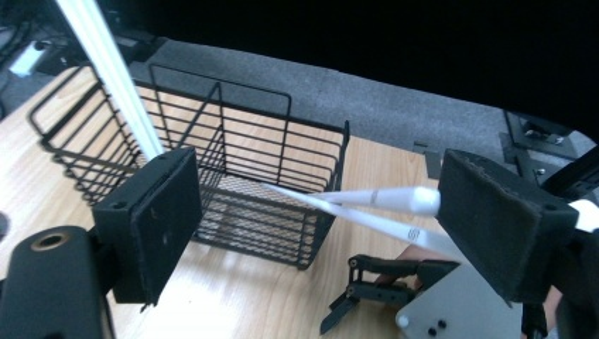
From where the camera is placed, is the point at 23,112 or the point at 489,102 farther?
the point at 489,102

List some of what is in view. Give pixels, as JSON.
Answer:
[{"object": "wire basket", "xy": [233, 175]}]

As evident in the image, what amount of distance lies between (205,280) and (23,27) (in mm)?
1874

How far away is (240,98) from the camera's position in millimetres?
1353

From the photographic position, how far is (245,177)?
35.1cm

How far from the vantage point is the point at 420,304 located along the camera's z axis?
0.579ft

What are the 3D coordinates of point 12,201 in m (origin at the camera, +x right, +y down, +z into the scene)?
(-0.290, 0.032, 0.307)

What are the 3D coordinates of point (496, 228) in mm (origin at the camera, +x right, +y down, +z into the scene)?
(48, 14, 75)

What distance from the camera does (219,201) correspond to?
0.330 metres

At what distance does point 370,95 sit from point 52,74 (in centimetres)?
141.7

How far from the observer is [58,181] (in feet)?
1.070

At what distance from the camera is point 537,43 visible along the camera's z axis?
958 mm

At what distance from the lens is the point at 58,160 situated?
21.6cm

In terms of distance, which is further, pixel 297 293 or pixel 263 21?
pixel 263 21

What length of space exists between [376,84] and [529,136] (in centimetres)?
74.3

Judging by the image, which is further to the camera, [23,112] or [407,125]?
[407,125]

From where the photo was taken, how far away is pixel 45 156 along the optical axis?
34.3 centimetres

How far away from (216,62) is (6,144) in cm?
123.0
